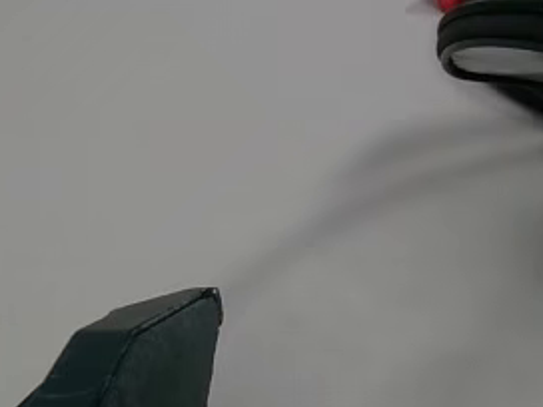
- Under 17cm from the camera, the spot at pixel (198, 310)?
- Yep
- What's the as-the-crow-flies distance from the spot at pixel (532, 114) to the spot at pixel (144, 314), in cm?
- ~24.0cm
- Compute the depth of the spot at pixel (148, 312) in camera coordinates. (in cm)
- ~9.2cm
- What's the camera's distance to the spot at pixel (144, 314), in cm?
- ~9.0cm
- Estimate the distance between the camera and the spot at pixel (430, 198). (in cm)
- ~27.3cm
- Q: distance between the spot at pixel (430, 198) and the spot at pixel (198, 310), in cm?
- ~18.7cm
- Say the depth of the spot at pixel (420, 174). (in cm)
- ~28.3cm
